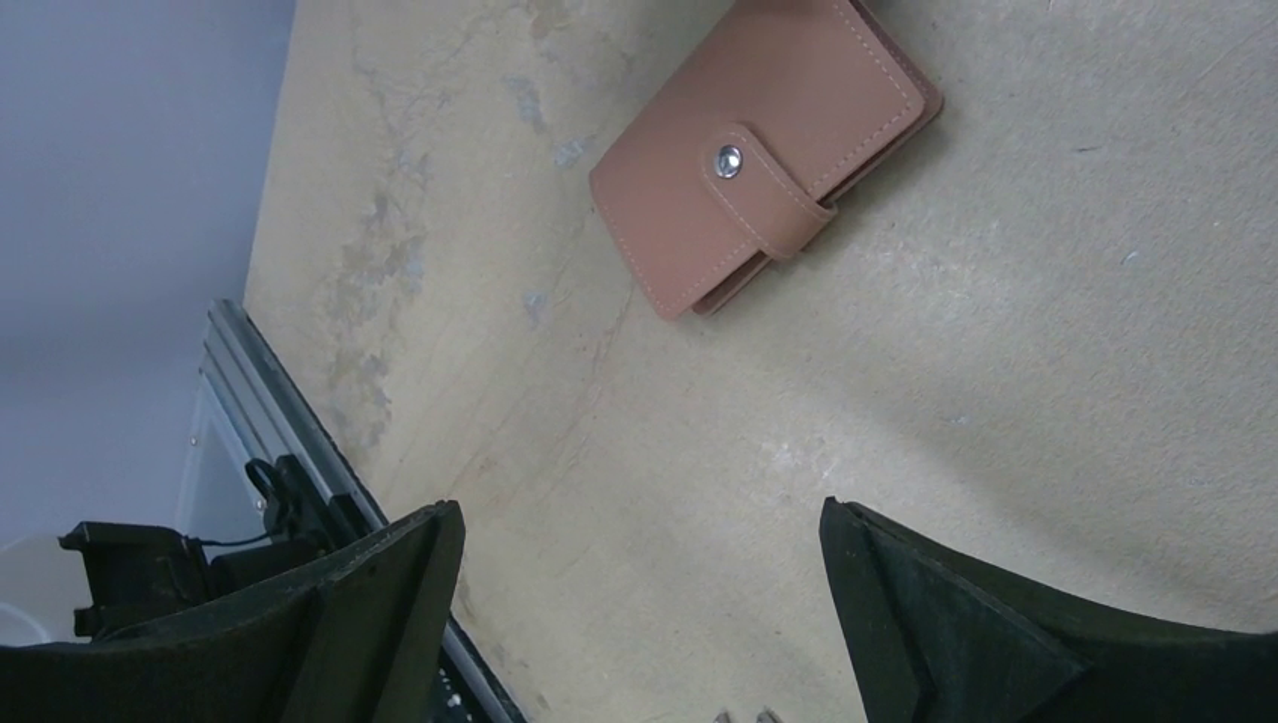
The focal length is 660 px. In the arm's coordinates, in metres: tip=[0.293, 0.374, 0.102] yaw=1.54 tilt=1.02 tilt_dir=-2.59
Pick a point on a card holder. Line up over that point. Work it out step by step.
Card holder: pixel (796, 97)
Spot straight below the gripper: (823, 489)
Error right in the image ~ 0.008 m, after correcting for the viewing angle (in raw pixels, the point is left of the landing spot)
Error up in the image ~ 0.119 m
Image right, in the arm's axes = (cos(yaw), sin(yaw)) = (cos(1.54), sin(1.54)) = (0.031, 1.000)
Image up, in the arm's axes = (-sin(yaw), cos(yaw)) = (-1.000, 0.031)
Move = error right * image right + error up * image up = 0.008 * (0.031, 1.000) + 0.119 * (-1.000, 0.031) = (-0.119, 0.012) m
Goal = tip + move = (0.293, 0.374) + (-0.119, 0.012) = (0.174, 0.386) m
Distance to move = sqrt((-0.119)**2 + 0.012**2) = 0.120 m
Lined up to begin with (within 0.02 m)? 0.120 >= 0.02, so no
